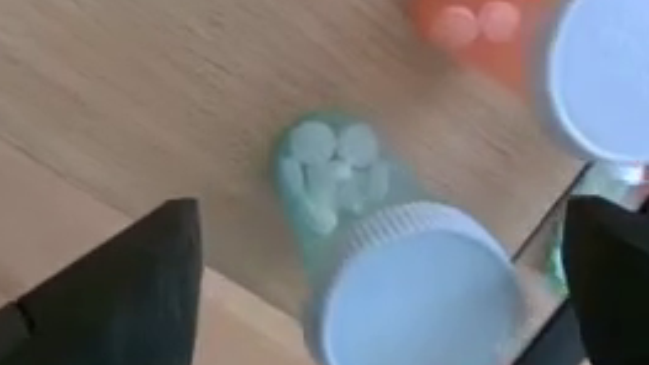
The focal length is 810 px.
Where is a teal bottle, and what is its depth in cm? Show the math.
Position in the image: (366, 252)
Opposite edges: (309, 343), (437, 199)
Apparent size = sqrt((437 - 309)^2 + (343 - 199)^2) = 193 px
Physical size ≈ 2.3 cm
Depth = focal length * physical size / apparent size = 810 * 2.3 / 193 = 9.7 cm
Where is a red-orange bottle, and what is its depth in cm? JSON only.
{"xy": [600, 45], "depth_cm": 9.1}
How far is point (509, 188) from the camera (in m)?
0.162
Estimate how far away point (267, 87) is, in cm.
14.7
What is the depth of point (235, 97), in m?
0.146
